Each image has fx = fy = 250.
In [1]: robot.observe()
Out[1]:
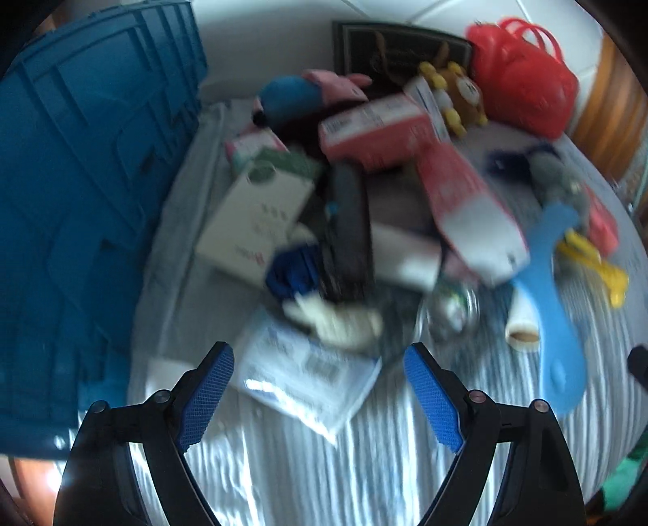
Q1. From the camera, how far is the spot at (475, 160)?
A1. 31.2 cm

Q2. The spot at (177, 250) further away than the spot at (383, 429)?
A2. Yes

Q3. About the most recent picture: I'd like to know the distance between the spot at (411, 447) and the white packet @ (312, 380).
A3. 10.6 cm

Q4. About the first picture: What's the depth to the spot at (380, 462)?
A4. 15.9 cm

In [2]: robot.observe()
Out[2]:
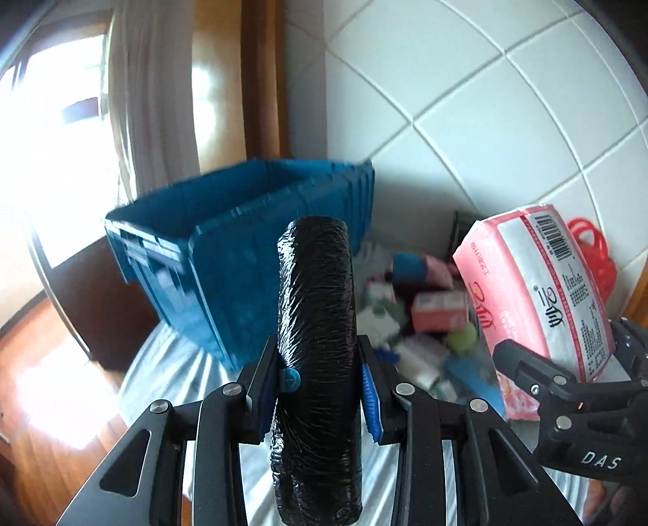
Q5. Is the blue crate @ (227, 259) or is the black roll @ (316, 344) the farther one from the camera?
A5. The blue crate

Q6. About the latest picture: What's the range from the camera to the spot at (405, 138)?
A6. 66.9 cm

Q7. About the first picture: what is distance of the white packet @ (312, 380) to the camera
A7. 16.7 cm

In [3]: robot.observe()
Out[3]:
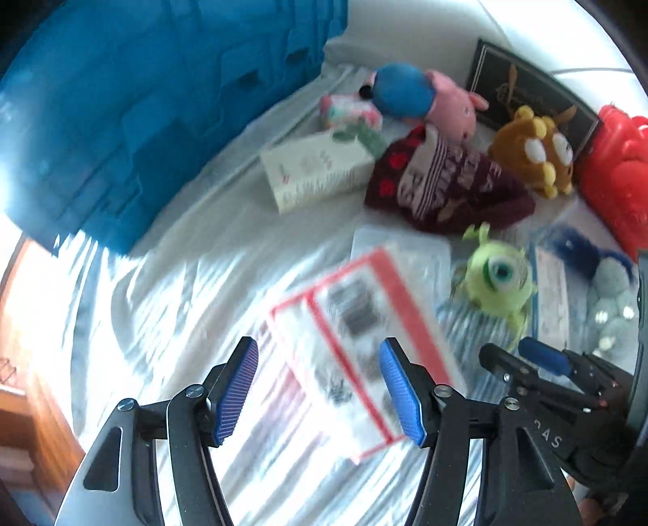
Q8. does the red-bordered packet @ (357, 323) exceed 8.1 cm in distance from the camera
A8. Yes

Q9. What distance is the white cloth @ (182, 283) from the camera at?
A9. 22.7 cm

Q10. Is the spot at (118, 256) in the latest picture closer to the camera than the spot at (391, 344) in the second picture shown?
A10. Yes

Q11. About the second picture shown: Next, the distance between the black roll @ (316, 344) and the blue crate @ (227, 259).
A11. 19.7 cm

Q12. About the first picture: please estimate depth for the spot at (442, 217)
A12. 15.2 cm

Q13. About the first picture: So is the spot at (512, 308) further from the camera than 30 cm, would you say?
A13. No

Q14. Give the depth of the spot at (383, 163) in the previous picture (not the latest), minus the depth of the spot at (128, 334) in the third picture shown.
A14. 54.3 cm

